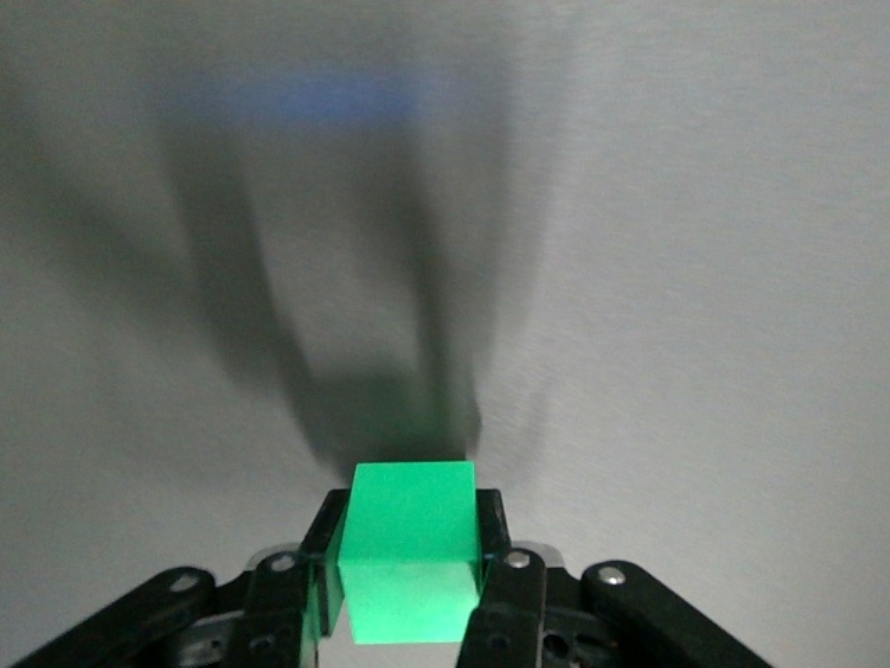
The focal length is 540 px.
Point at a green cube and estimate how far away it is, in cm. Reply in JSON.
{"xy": [409, 560], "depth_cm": 13.0}
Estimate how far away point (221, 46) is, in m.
0.105
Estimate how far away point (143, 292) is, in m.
0.131
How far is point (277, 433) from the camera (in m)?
0.155
